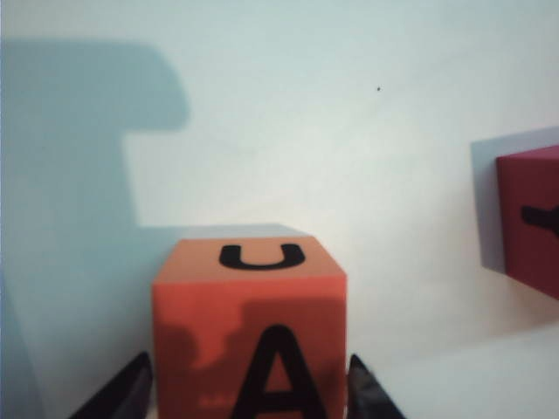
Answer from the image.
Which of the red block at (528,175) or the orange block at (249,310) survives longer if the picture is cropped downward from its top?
the orange block
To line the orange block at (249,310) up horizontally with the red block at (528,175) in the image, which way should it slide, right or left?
right
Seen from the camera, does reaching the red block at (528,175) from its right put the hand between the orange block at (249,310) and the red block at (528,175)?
no
